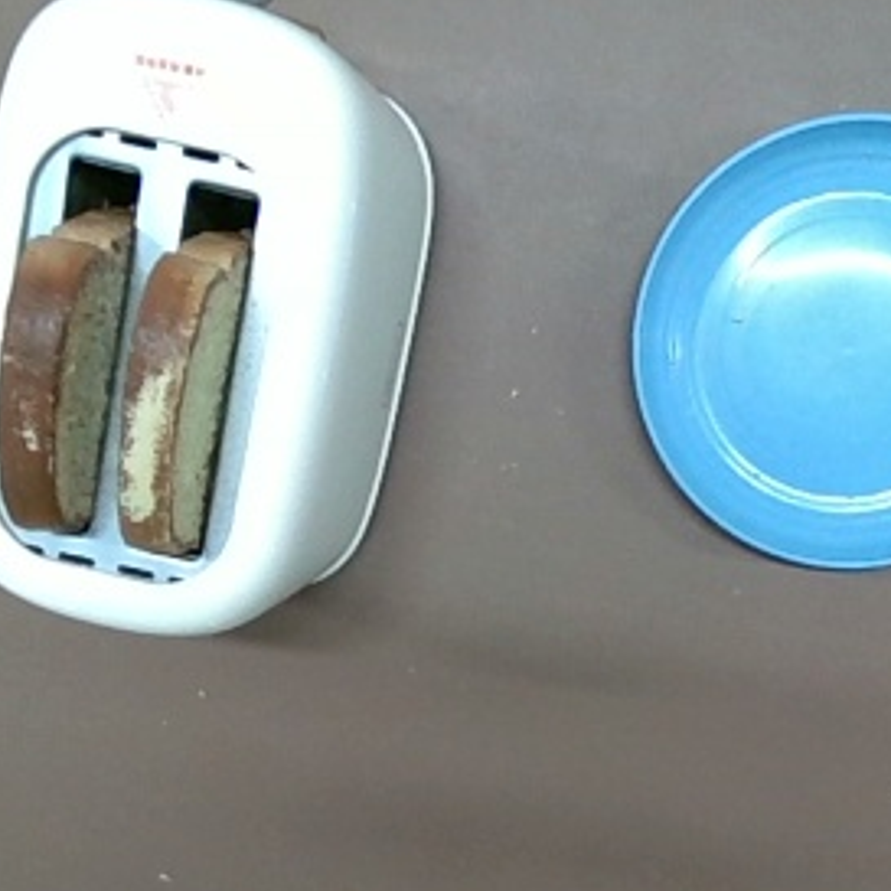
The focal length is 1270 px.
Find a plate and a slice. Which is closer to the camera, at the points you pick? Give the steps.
Plate: pixel (863, 308), depth ≈ 57.1 cm
Slice: pixel (66, 285), depth ≈ 37.5 cm
Comparison: 37.5 < 57.1
Answer: slice
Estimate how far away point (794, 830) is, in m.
0.628
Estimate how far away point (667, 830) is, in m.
0.631
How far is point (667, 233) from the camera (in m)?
0.554
